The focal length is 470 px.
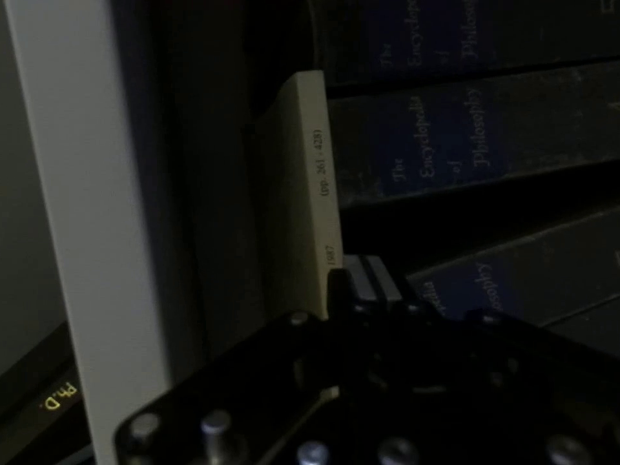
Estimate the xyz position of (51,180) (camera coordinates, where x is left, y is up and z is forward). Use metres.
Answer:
(0.065, 0.013, 0.116)

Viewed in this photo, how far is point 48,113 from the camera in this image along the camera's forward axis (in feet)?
0.370

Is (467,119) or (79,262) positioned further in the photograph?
(467,119)

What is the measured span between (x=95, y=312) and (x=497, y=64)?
20.9 centimetres

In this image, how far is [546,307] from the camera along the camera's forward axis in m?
0.247

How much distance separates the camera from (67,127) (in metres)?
0.115

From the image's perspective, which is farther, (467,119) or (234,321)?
(234,321)

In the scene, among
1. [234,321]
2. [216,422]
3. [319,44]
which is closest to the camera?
[216,422]

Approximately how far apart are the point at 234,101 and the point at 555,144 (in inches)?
10.72

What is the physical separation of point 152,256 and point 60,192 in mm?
28

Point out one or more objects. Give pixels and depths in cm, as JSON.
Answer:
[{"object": "dark encyclopedia volumes", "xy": [453, 135], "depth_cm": 22.5}, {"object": "thin pale book", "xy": [318, 162], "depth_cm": 16.9}]

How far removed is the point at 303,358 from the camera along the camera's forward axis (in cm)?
11.3

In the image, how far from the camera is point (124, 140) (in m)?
0.119

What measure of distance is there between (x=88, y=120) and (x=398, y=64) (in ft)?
0.485

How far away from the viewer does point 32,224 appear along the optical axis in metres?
0.388

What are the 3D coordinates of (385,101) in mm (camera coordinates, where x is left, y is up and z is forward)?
(-34, 59, 216)

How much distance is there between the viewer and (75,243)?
0.120 metres

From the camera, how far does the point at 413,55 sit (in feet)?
0.720
